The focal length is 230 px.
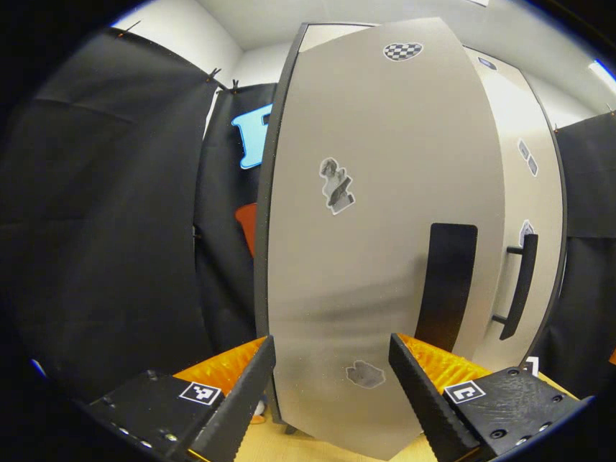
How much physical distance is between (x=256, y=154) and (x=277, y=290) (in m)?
0.765

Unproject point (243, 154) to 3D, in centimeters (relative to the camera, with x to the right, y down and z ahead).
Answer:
(-27.9, -36.4, 90.5)

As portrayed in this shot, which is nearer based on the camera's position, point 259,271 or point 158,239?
point 259,271

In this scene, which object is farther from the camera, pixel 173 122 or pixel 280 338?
pixel 173 122

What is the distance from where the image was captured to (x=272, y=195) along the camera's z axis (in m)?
0.291

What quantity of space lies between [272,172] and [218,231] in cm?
73.0

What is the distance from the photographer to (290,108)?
0.281 metres

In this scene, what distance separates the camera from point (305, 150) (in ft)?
0.882

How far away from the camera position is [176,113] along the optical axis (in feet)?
2.262

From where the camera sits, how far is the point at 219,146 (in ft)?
2.972

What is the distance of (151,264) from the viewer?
68.4cm

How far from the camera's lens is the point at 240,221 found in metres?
0.926

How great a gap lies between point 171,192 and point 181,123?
0.320 m

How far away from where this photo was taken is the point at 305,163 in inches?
10.56

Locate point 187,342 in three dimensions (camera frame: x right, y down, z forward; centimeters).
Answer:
(-53.7, 52.6, 79.3)

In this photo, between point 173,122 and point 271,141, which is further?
point 173,122

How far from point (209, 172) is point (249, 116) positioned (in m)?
0.321
